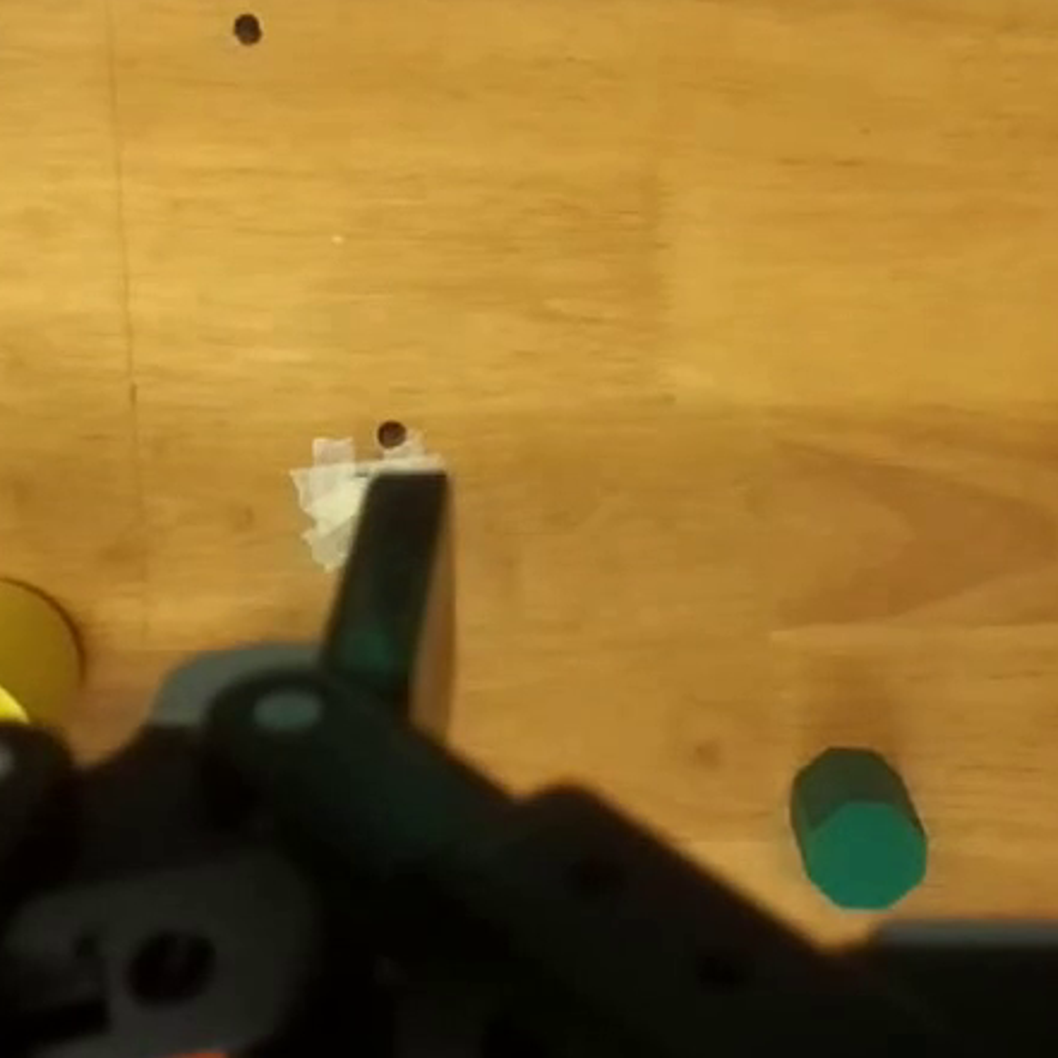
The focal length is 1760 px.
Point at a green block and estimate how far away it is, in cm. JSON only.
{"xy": [860, 828], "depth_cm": 55.0}
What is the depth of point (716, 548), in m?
0.57
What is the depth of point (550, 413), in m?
0.55
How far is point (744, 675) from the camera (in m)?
0.58
